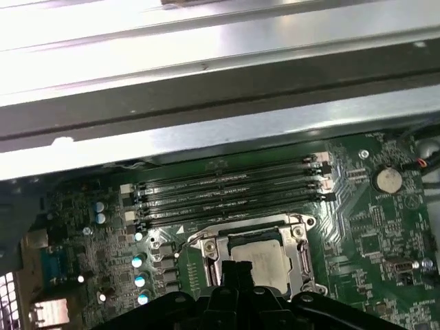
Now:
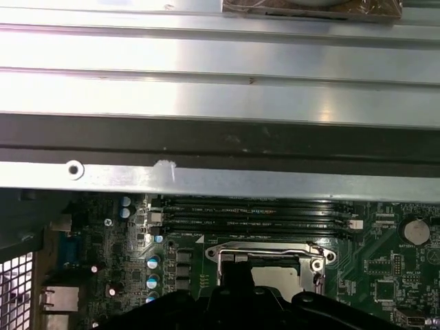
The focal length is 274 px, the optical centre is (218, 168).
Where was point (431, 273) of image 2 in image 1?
[411, 218]
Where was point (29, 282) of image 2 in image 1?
[14, 302]
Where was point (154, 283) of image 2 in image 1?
[142, 281]
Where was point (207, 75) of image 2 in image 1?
[159, 70]
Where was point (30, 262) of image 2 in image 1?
[12, 282]
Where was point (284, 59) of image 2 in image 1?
[231, 39]
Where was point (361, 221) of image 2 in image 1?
[331, 181]
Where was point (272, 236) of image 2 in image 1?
[249, 212]
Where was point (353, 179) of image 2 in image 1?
[245, 119]
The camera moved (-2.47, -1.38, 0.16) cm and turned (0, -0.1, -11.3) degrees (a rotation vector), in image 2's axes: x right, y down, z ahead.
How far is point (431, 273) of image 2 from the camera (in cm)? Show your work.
In image 1: (411, 218)
Lens distortion: small
Without the rotation = (411, 218) rotated by (0, 0.1, 11.3) degrees = (398, 255)
Parallax in x = 398 - 431 = -33 px
Pixels from centre = 398 - 218 = 180 px
Depth = (focal length * move right - pixels from centre * move ahead) / parallax = (274 * (-2.47) - 180 * 0.16) / (-33) = (-676.78 - 28.8) / (-33) = -705.58 / (-33) = 21.4 cm
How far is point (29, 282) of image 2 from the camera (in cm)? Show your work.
In image 1: (14, 302)
Lens distortion: small
Without the rotation = (14, 302) rotated by (0, 0.1, 11.3) degrees = (-8, 259)
Parallax in x = -8 - 29 = -37 px
Pixels from centre = -8 - 218 = -226 px
Depth = (focal length * move right - pixels from centre * move ahead) / parallax = (274 * (-2.47) - (-226) * 0.16) / (-37) = (-676.78 - (-36.16)) / (-37) = -640.62 / (-37) = 17.3 cm
